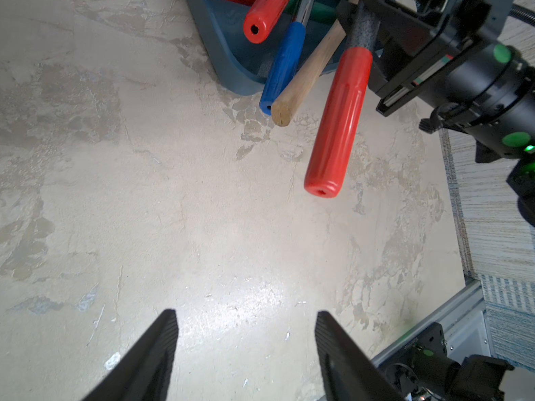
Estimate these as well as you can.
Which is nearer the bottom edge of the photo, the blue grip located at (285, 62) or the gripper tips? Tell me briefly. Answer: The gripper tips are nearer the bottom of the photo than the blue grip located at (285, 62).
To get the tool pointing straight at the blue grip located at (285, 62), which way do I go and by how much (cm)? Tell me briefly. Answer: Jog 4.1 centimeters to the right and 9.6 centimeters up.
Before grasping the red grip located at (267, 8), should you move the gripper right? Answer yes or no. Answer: yes
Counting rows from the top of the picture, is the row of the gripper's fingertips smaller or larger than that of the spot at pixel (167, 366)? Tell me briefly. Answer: The row number is smaller for the gripper's fingertips.
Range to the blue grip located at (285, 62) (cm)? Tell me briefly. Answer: 26.0 centimeters from the camera.
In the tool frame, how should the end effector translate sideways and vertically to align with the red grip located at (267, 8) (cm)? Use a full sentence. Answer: Move the gripper 1.7 centimeters to the right and 13.5 centimeters up.
